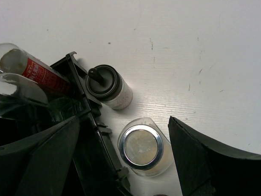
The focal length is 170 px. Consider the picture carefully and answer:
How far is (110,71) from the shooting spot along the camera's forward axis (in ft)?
0.95

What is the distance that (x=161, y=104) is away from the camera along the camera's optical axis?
36.6cm

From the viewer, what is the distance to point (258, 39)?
35.5cm

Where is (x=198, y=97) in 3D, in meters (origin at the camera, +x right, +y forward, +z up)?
(0.146, 0.352, 0.002)

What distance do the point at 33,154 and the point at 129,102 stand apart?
11.60 inches

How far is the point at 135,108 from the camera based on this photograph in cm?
37.7

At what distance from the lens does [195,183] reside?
0.09 meters

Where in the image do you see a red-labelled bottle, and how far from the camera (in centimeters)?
(39, 74), 26.7 centimeters

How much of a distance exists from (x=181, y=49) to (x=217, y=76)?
102 mm

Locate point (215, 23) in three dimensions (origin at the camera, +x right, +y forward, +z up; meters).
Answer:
(0.197, 0.386, 0.173)

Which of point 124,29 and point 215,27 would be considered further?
point 124,29

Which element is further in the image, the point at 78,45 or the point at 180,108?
the point at 78,45

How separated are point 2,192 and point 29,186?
0.52 inches

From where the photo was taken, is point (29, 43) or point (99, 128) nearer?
point (99, 128)

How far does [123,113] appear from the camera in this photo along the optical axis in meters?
0.38

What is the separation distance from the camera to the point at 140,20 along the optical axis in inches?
17.02

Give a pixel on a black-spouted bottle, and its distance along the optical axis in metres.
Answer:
(107,85), 0.284 metres

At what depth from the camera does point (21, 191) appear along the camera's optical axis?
7.3cm

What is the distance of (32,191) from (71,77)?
1.226 ft

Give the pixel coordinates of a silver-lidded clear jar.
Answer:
(141,148)
